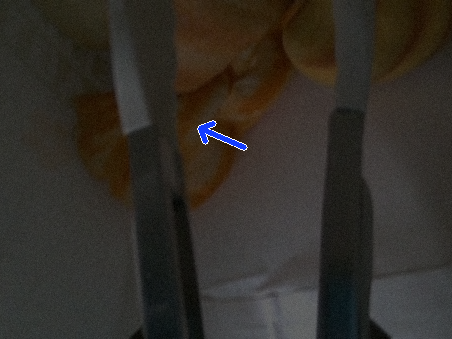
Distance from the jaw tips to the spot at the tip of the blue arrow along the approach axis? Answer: 0.104m forward.
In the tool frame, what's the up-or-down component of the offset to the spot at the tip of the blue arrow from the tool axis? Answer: 0.019m up in the tool frame.
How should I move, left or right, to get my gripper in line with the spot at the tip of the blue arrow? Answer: Left, no doubt.
